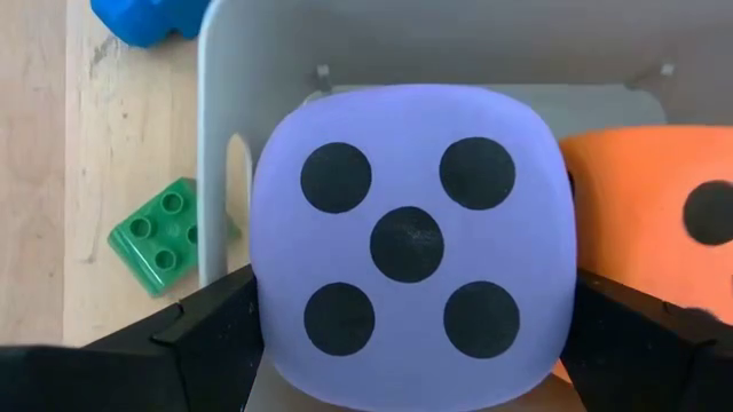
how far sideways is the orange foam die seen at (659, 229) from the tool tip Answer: right 0.064 meters
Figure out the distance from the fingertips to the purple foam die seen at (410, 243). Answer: 0.029 meters
